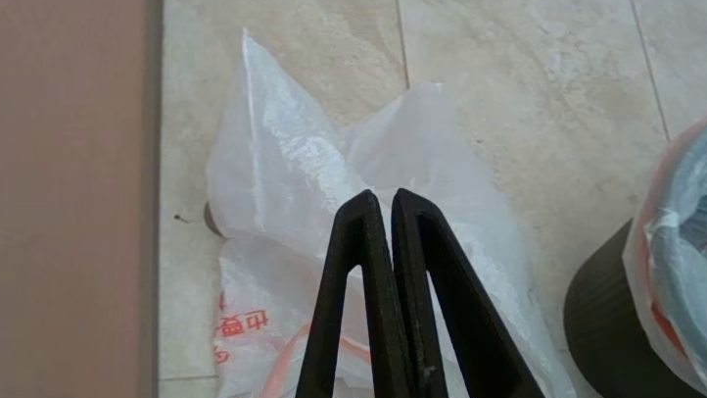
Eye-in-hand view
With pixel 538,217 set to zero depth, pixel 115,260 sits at -7.9 inches.
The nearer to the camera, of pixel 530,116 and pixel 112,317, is pixel 112,317.
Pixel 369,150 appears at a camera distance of 28.5 inches.
